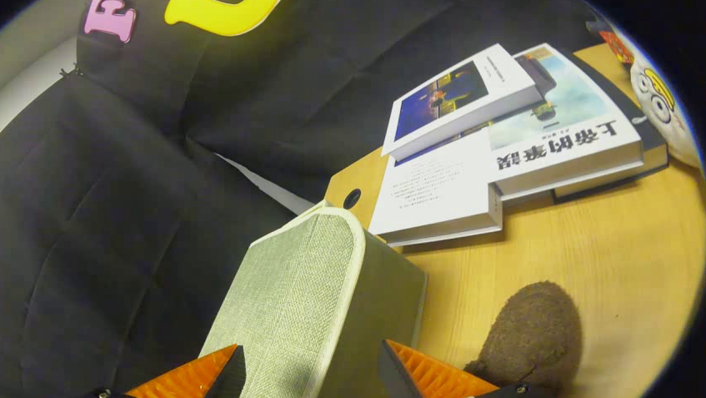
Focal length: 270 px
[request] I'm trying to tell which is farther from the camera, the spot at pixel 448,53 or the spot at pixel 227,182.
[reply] the spot at pixel 227,182
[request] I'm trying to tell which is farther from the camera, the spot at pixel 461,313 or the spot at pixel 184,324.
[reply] the spot at pixel 184,324
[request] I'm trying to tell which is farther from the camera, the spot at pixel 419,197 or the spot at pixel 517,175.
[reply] the spot at pixel 419,197
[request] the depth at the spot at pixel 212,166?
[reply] 91.1 centimeters
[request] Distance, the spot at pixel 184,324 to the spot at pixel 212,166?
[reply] 64.9 centimeters
